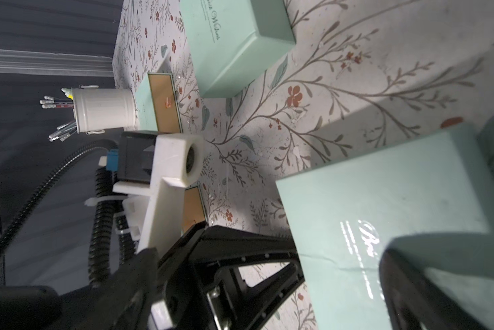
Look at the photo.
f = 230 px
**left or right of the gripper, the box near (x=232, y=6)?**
left

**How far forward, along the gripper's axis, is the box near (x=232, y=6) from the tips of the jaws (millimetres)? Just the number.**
112

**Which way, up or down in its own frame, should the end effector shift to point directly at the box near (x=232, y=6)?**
up

